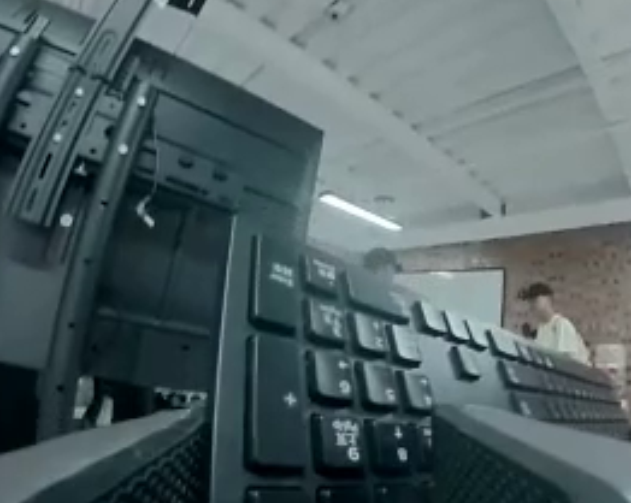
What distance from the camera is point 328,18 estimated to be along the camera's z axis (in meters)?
1.93

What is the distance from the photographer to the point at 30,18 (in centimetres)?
52.5

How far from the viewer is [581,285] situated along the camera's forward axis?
292.7 centimetres

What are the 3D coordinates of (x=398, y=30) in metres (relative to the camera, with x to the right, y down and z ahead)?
(0.485, -1.323, 1.922)

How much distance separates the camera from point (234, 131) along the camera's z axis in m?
0.79

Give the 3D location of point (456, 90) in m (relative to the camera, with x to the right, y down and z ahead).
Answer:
(0.985, -1.141, 2.317)

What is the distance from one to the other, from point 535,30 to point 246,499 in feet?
7.94

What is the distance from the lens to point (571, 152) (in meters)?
2.66

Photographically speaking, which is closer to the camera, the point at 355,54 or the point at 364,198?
the point at 355,54

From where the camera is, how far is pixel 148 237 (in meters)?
0.65

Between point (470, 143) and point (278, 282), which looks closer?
point (278, 282)

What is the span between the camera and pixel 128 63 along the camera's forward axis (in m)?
0.63

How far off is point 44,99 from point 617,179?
4.12m

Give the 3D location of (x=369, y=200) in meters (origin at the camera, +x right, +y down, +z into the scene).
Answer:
(0.625, -0.588, 4.143)

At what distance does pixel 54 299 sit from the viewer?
51.2 cm

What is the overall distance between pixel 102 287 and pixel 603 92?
8.825 ft

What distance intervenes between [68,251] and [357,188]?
3.72 m

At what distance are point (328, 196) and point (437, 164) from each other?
3.628ft

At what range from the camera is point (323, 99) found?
245.9 cm

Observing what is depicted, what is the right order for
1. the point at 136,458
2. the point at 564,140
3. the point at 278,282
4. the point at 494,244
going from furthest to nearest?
the point at 494,244 > the point at 564,140 > the point at 278,282 > the point at 136,458

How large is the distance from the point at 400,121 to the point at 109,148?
8.555 feet

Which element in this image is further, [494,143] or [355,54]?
[494,143]

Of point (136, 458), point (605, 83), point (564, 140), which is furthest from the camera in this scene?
point (564, 140)
